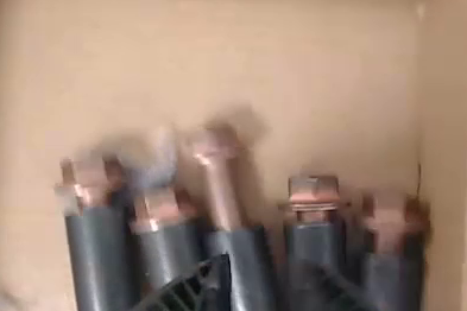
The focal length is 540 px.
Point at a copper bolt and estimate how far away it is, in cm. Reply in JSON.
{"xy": [393, 217], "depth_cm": 16.0}
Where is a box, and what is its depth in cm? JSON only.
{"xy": [55, 30], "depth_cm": 17.6}
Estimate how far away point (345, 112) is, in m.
0.173
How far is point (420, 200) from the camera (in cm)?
17.1
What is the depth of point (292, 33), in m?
0.174
